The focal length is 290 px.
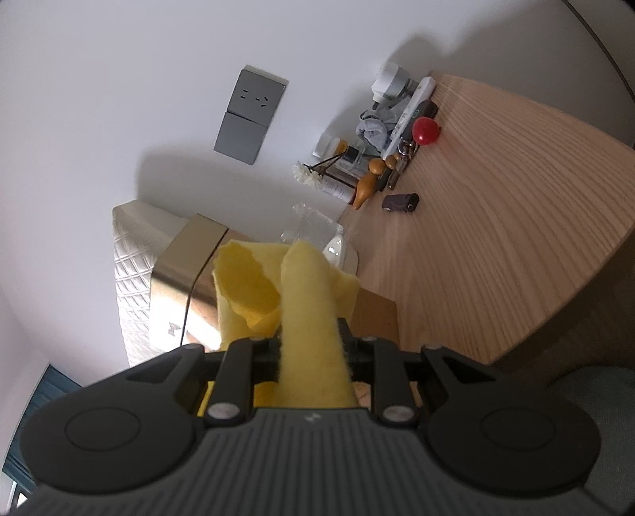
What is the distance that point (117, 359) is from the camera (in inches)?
49.74

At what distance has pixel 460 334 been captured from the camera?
15.9 centimetres

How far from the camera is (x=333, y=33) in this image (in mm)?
399

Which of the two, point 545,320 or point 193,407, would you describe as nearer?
point 193,407

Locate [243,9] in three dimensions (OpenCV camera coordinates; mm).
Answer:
(-118, -432, 382)

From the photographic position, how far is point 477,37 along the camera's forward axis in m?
0.354

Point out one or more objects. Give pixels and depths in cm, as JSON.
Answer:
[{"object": "wooden tabletop", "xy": [496, 222], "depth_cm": 16.4}, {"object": "tin", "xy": [187, 258], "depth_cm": 19.9}, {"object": "red ball", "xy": [426, 132], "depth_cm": 29.5}, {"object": "yellow cloth", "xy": [306, 302], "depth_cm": 10.8}]

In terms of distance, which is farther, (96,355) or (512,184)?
(96,355)

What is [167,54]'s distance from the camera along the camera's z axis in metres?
0.437

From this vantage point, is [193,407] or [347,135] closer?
[193,407]

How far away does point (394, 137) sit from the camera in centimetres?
40.1

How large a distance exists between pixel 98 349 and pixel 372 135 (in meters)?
1.626

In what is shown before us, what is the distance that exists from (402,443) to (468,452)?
0.54 inches

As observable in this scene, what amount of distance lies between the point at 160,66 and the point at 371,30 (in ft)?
1.334

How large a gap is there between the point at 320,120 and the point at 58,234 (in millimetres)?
957

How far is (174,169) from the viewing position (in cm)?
59.7

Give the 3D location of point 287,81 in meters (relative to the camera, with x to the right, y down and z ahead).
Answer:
(-0.042, -0.307, 0.464)

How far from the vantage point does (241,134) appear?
0.534 meters
